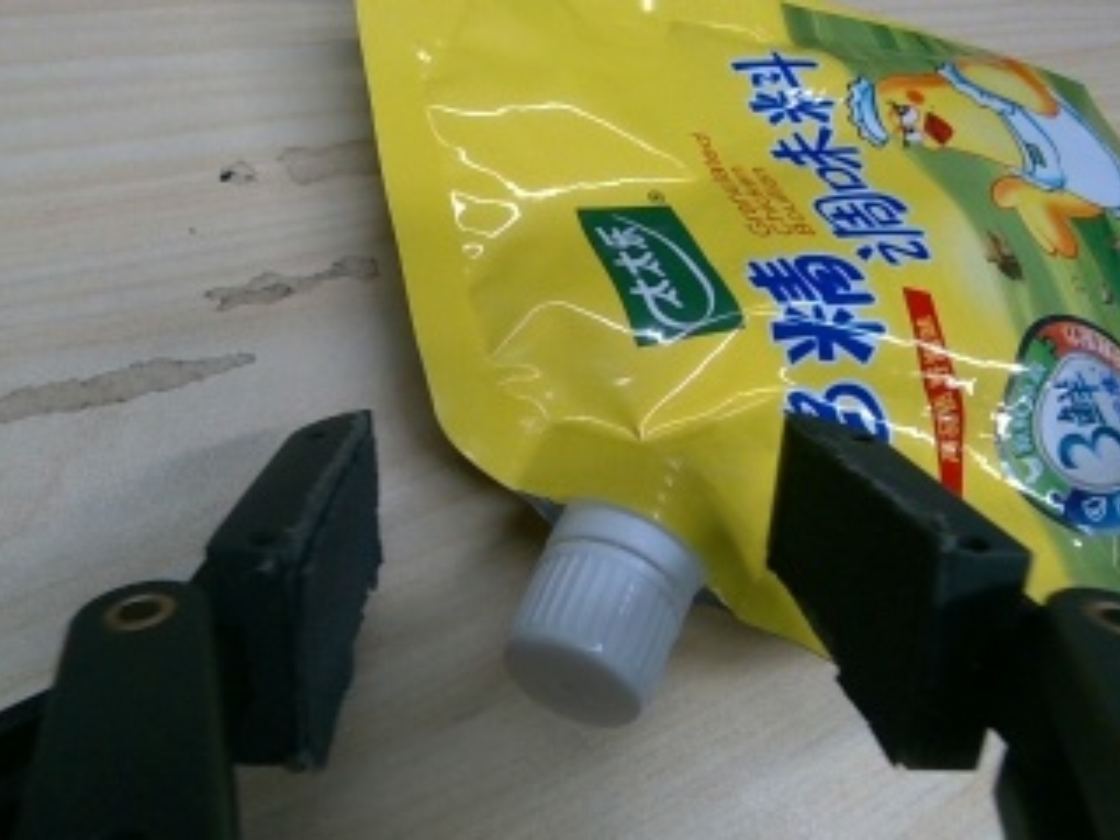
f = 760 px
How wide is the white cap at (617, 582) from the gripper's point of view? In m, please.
~0.021 meters

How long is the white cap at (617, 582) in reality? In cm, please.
~2.9 centimeters

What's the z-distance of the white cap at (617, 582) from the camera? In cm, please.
~10.1 centimeters

